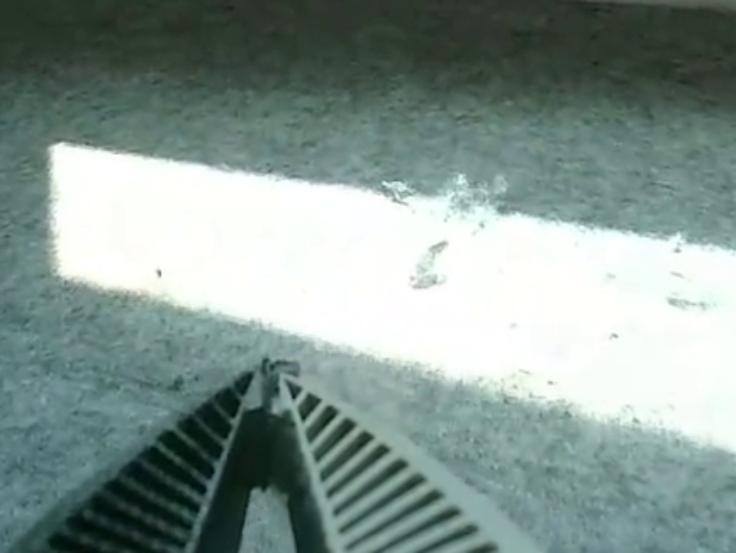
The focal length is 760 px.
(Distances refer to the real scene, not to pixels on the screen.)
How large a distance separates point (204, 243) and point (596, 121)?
18.0 centimetres

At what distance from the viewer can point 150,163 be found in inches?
13.02

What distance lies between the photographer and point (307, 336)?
262mm

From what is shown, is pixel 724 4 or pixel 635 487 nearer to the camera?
pixel 635 487

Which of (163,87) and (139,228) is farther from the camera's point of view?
(163,87)

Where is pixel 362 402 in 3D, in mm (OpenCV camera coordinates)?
(-2, 40, 243)

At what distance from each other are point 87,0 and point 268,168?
204mm

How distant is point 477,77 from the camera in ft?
1.22

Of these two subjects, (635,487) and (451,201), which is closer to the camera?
(635,487)

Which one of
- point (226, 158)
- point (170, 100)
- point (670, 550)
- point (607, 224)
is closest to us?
point (670, 550)

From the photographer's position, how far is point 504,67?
37.8 cm

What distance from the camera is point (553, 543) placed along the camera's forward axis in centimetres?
21.3

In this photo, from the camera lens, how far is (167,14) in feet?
1.40

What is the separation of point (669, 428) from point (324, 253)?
13.0 centimetres

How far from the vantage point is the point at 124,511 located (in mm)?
94

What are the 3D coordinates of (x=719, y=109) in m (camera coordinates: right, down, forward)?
(0.154, -0.074, 0.350)

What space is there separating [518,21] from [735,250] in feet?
0.59

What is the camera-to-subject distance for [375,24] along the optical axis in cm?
41.1

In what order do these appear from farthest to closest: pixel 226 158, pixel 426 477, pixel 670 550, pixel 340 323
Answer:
pixel 226 158, pixel 340 323, pixel 670 550, pixel 426 477

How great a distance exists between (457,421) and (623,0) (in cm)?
28.6

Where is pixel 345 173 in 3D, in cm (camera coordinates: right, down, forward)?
(-1.0, -4.4, 32.3)

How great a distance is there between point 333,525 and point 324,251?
0.656 ft

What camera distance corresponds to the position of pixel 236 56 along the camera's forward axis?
1.288ft
